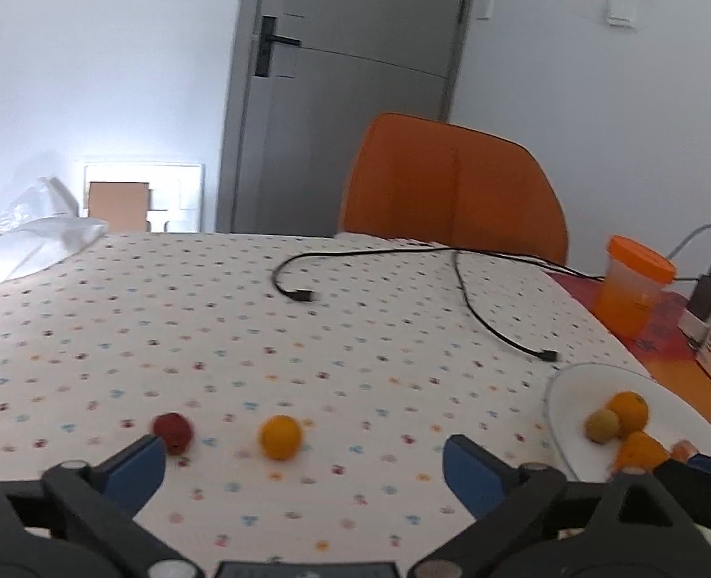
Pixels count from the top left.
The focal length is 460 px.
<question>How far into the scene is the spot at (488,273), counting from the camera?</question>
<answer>The depth is 57.5 cm.</answer>
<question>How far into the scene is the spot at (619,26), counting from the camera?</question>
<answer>The depth is 91.4 cm.</answer>
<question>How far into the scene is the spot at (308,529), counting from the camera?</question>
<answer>The depth is 20.6 cm.</answer>
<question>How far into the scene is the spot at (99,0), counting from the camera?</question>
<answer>The depth is 117.8 cm.</answer>
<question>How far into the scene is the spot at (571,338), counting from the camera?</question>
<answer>The depth is 46.5 cm.</answer>
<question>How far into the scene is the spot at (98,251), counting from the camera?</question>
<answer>The depth is 42.7 cm.</answer>
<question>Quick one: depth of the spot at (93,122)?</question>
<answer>Its depth is about 138.7 cm.</answer>
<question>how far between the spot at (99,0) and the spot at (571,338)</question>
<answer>Around 171.8 cm, point to point.</answer>
